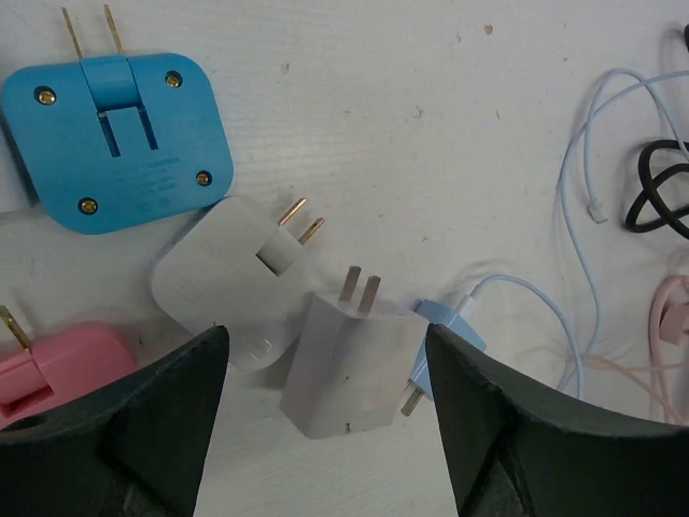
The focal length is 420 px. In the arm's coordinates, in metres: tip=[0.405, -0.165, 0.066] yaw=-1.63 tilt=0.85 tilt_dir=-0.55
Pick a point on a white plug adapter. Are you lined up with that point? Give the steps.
White plug adapter: pixel (357, 350)
Going straight down, the gripper lands at: (289, 309)
Offset right in the image ~ 0.020 m
Offset up in the image ~ -0.014 m
Image right, in the arm's axes = (cos(yaw), sin(yaw)) = (cos(-1.63), sin(-1.63)) = (-0.059, -0.998)
Image up, in the arm's axes = (-sin(yaw), cos(yaw)) = (0.998, -0.059)
Move = offset right * image right + offset up * image up = 0.020 * (-0.059, -0.998) + (-0.014) * (0.998, -0.059) = (-0.015, -0.019) m
New position = tip + move = (0.405, -0.165) + (-0.015, -0.019) = (0.390, -0.184) m
Length of the move = sqrt((-0.015)**2 + (-0.019)**2) = 0.024 m
Lined up (within 0.02 m)? 0.024 >= 0.02, so no
